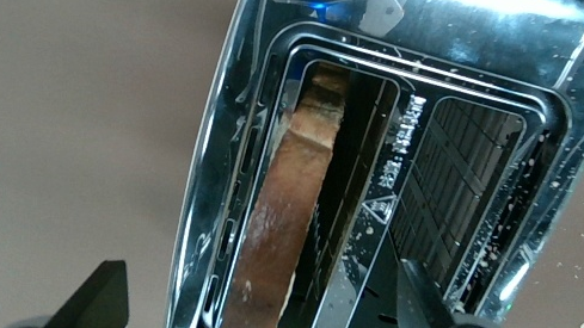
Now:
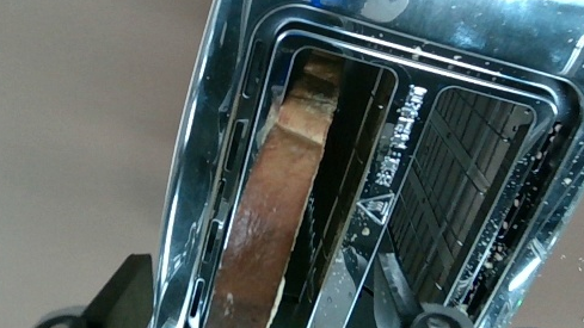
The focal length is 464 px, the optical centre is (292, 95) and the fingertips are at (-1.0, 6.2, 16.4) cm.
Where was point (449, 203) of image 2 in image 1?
[448, 206]
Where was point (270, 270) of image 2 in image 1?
[285, 260]
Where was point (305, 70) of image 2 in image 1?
[313, 82]
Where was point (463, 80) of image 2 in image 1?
[459, 91]
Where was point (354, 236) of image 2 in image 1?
[358, 235]
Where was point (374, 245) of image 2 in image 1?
[377, 243]
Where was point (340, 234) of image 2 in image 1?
[346, 234]
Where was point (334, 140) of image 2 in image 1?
[340, 147]
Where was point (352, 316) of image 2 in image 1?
[356, 311]
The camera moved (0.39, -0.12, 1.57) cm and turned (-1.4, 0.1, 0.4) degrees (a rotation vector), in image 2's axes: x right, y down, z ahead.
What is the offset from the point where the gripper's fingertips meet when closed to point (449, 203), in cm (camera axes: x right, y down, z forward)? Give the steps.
Same point in image 1: (448, 206)
Lens distortion: small
With the camera's turn undone = (448, 206) rotated by (1.4, -0.1, -0.4) degrees = (447, 193)
Parallax in y = 193 - 203 = -10 px
Pixels from centre = 193 - 95 = 98 px
Depth = (focal length * move down - pixels from centre * move ahead) / parallax = (464 * (-0.12) - 98 * 1.57) / (-10) = (-55.68 - 153.86) / (-10) = -209.54 / (-10) = 21.0 cm
Right of the camera = (x - centre x) * depth / focal length = (449 - 292) * 21.0 / 464 = 7.1 cm
Down from the camera = (y - centre y) * depth / focal length = (203 - 95) * 21.0 / 464 = 4.9 cm
From the fingertips = (right, down, depth) - fingertips = (7.1, 4.9, 21.0) - (-1.0, 6.2, 16.4) = (8.1, -1.3, 4.6) cm
Would the fingertips close on that exact spot? no
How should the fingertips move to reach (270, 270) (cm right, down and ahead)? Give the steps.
Same point in image 1: (285, 260)
Lens distortion: small
With the camera's turn undone = (285, 260) rotated by (1.4, -0.1, -0.4) degrees = (285, 247)
Parallax in y = 247 - 270 = -23 px
Pixels from centre = 247 - 95 = 152 px
Depth = (focal length * move down - pixels from centre * move ahead) / parallax = (464 * (-0.12) - 152 * 1.57) / (-23) = (-55.68 - 238.64) / (-23) = -294.32 / (-23) = 12.8 cm
Right of the camera = (x - centre x) * depth / focal length = (270 - 292) * 12.8 / 464 = -0.6 cm
Down from the camera = (y - centre y) * depth / focal length = (270 - 95) * 12.8 / 464 = 4.8 cm
From the fingertips = (right, down, depth) - fingertips = (-0.6, 4.8, 12.8) - (-1.0, 6.2, 16.4) = (0.4, -1.4, -3.6) cm
Would the fingertips close on that exact spot? maybe
